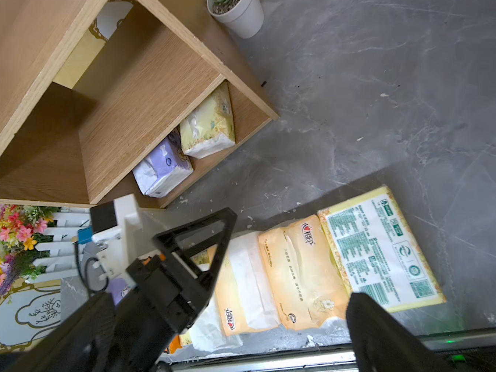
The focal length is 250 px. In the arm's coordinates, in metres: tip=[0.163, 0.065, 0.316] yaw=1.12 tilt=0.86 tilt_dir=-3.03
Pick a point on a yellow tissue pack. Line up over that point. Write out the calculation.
Yellow tissue pack: pixel (381, 263)
Where the gripper would land: (338, 252)
Gap right in the picture ≈ 0.045 m
Gap up in the picture ≈ -0.008 m
Picture right, in the arm's axes = (cos(yaw), sin(yaw)) = (cos(1.12), sin(1.12)) = (0.436, 0.900)
Picture up, in the arm's axes = (-sin(yaw), cos(yaw)) = (-0.900, 0.436)
Move = gap right × picture right + gap up × picture up = 0.045 × (0.436, 0.900) + (-0.008) × (-0.900, 0.436) = (0.027, 0.037) m
Target = tip + move = (0.163, 0.065) + (0.027, 0.037) = (0.190, 0.102) m
Distance to move = √(0.027² + 0.037²) = 0.046 m
Lined up already (within 0.02 m)? 0.046 ≥ 0.02, so no
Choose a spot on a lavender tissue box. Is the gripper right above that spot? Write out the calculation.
Lavender tissue box: pixel (163, 168)
Where the gripper would land: (338, 252)
Gap right in the picture ≈ -0.287 m
Gap up in the picture ≈ 0.127 m
Picture right, in the arm's axes = (cos(yaw), sin(yaw)) = (cos(1.12), sin(1.12)) = (0.436, 0.900)
Picture up, in the arm's axes = (-sin(yaw), cos(yaw)) = (-0.900, 0.436)
Move = gap right × picture right + gap up × picture up = -0.287 × (0.436, 0.900) + 0.127 × (-0.900, 0.436) = (-0.239, -0.203) m
Target = tip + move = (0.163, 0.065) + (-0.239, -0.203) = (-0.076, -0.138) m
Distance to move = √((-0.239)² + (-0.203)²) = 0.314 m
Lined up (within 0.02 m)? 0.314 ≥ 0.02, so no
